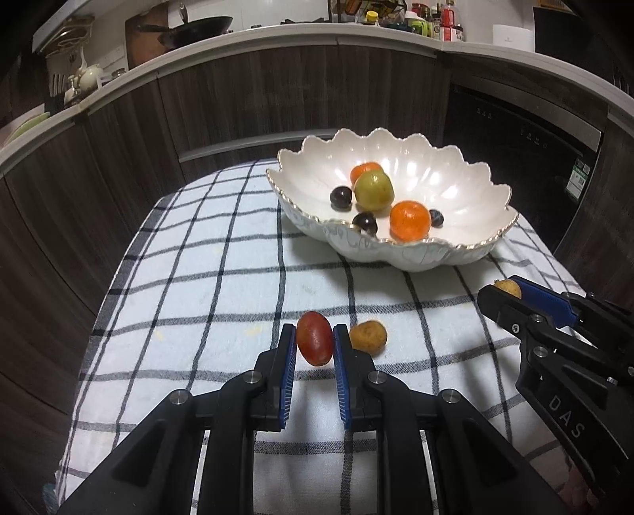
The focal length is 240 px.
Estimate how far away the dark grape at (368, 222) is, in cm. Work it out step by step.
True size ≈ 2.4 cm
Opposite edges: (357, 215), (377, 228)
Apparent size = sqrt((377 - 357)^2 + (228 - 215)^2) = 24 px
Distance from the camera = focal length * true size / apparent size = 240 * 2.4 / 24 = 24.0 cm
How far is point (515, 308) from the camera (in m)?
0.09
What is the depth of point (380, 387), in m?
0.07
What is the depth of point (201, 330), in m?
0.19
